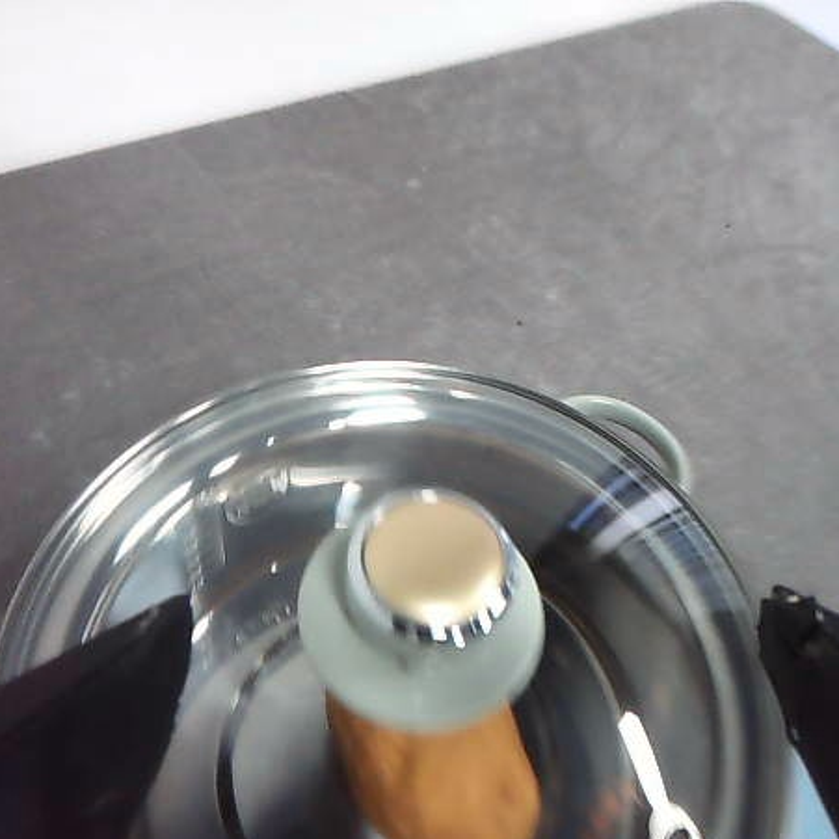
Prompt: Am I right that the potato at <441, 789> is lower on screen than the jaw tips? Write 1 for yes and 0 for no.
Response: 1.

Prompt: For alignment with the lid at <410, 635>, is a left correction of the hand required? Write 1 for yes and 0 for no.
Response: 1

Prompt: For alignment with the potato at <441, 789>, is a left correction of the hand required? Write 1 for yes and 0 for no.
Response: 1

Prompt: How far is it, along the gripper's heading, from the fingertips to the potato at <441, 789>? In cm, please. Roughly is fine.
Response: Estimated 11 cm.

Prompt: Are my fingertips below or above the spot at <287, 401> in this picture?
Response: The fingertips appear below the spot at <287, 401> in the picture.

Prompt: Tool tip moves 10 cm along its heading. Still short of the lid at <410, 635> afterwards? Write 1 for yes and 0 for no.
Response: 0

